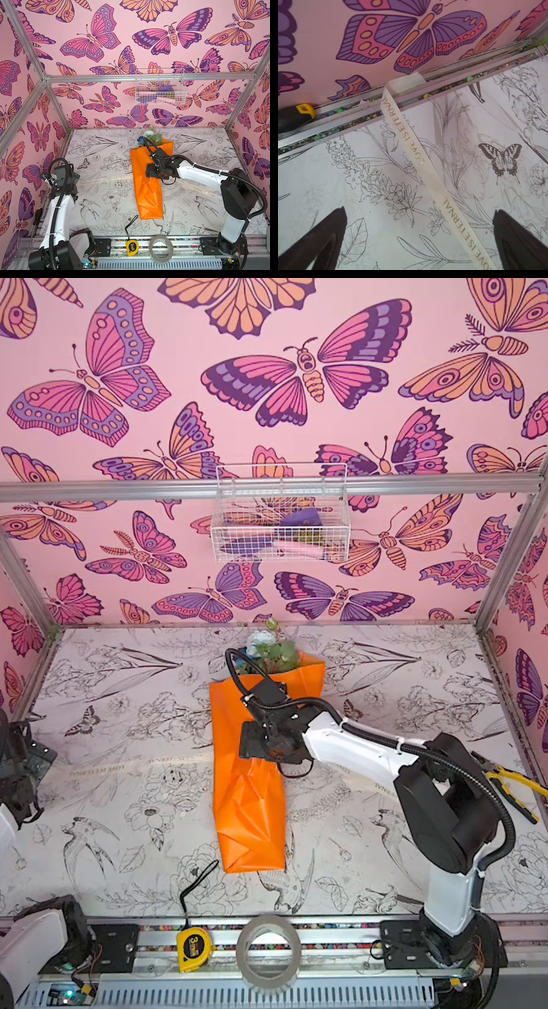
end effector tip to the cream printed ribbon seen at column 421, row 161 distance (centimeters) = 13.1
